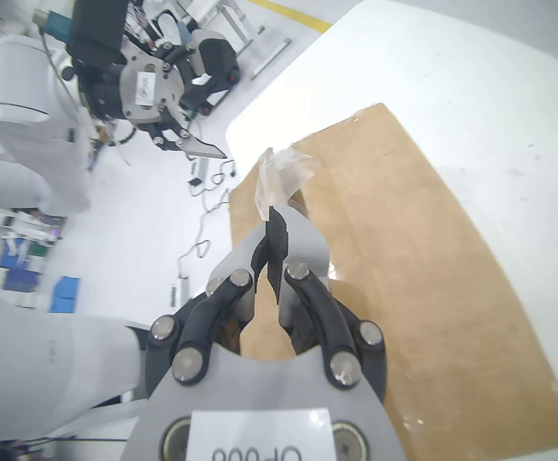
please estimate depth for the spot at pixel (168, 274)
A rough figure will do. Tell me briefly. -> I'd estimate 1.7 m.
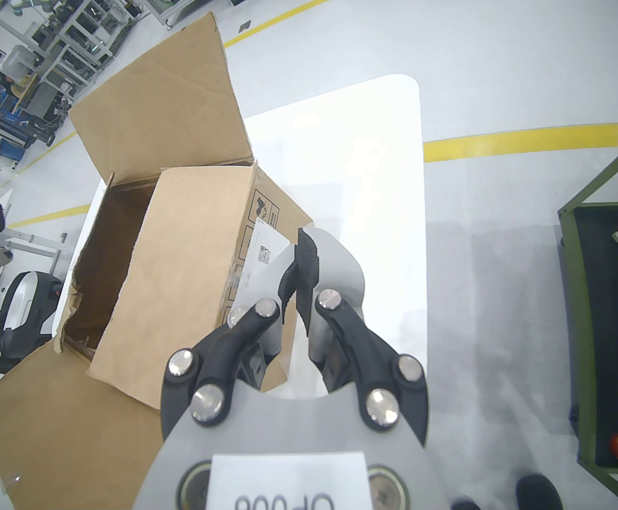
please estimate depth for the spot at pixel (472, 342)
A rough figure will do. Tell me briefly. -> I'd estimate 0.7 m.
